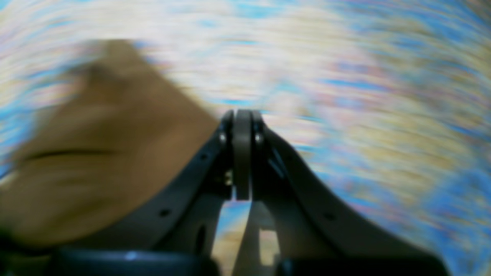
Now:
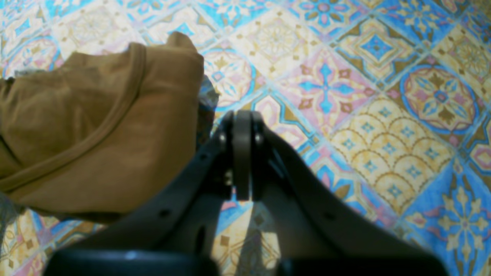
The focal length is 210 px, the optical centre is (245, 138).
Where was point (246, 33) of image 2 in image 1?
[265, 24]
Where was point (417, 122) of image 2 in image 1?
[434, 119]
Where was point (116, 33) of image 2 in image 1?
[137, 21]
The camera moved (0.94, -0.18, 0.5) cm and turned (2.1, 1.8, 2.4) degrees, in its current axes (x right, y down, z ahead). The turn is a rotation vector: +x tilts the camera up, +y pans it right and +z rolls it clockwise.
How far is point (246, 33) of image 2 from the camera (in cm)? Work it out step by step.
In image 1: (265, 24)
Lens distortion: small
Corrected for the turn = (265, 24) rotated by (-2.1, -1.8, -2.4) degrees = (254, 33)
Parallax in x = 254 - 246 = 8 px, too small to triangulate
Depth by eye ~ 27.0 cm
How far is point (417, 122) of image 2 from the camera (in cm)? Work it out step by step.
In image 1: (434, 119)
Lens distortion: small
Corrected for the turn = (434, 119) rotated by (-2.1, -1.8, -2.4) degrees = (421, 120)
Parallax in x = 421 - 417 = 4 px, too small to triangulate
Depth by eye ~ 22.3 cm
